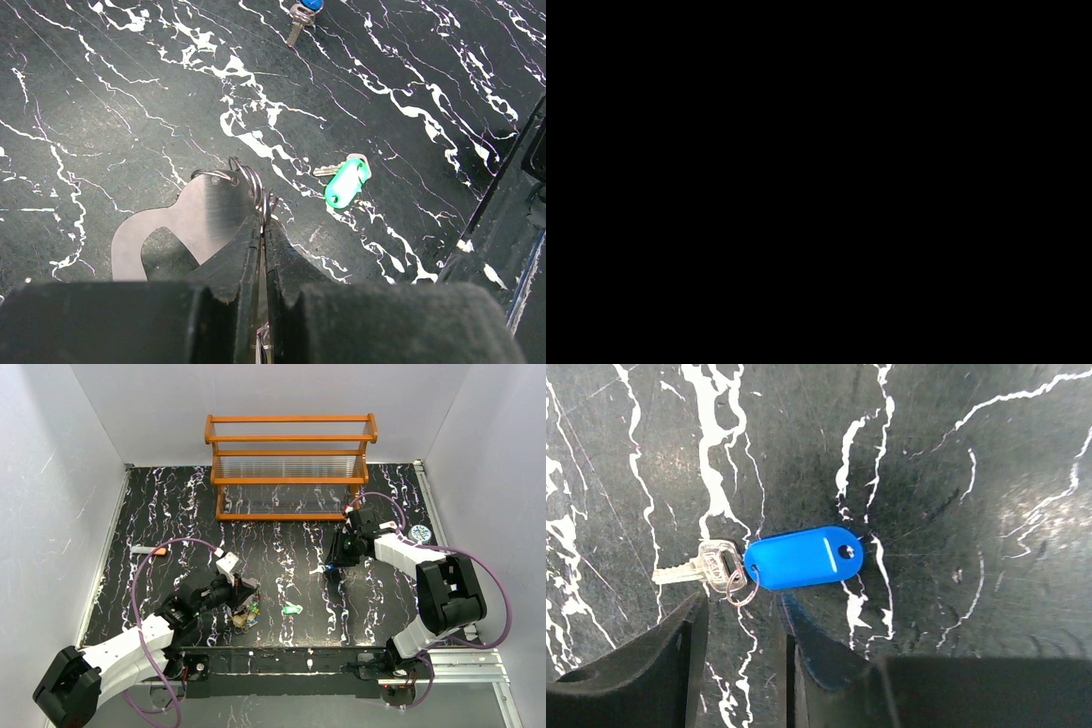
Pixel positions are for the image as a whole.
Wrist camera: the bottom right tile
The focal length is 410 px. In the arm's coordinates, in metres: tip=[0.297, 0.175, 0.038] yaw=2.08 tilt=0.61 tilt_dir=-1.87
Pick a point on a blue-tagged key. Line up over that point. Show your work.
Blue-tagged key: pixel (800, 557)
Spot straight below the gripper: (760, 579)
Gap right in the picture ≈ 0.018 m
Gap up in the picture ≈ 0.013 m
Picture right, in the arm's axes = (cos(yaw), sin(yaw)) = (cos(2.08), sin(2.08)) = (-0.487, 0.873)
Picture up, in the arm's axes = (-sin(yaw), cos(yaw)) = (-0.873, -0.487)
Move = gap right × picture right + gap up × picture up = 0.018 × (-0.487, 0.873) + 0.013 × (-0.873, -0.487) = (-0.020, 0.009) m
Goal = tip + move = (0.297, 0.175) + (-0.020, 0.009) = (0.277, 0.184) m
Distance to move = √((-0.020)² + 0.009²) = 0.022 m
Lined up to begin with (within 0.02 m)? 0.022 ≥ 0.02, so no
